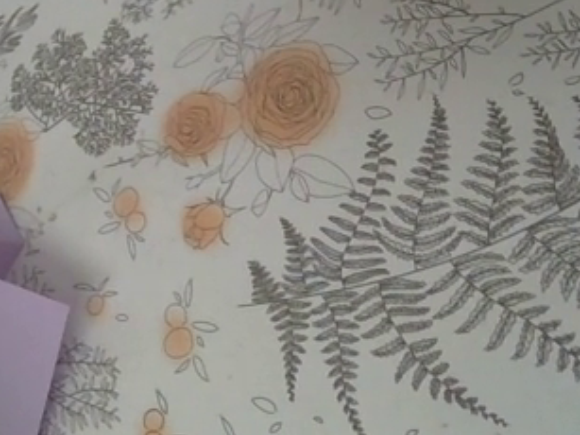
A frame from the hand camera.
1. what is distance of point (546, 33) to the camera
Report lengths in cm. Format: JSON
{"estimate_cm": 23.4}
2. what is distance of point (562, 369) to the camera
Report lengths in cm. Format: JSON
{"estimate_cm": 22.0}
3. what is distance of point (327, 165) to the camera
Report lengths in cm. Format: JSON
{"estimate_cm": 26.1}
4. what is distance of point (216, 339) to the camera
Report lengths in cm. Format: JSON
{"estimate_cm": 27.1}
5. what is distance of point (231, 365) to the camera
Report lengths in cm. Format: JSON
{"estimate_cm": 26.7}
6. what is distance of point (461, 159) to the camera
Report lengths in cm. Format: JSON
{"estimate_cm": 24.0}
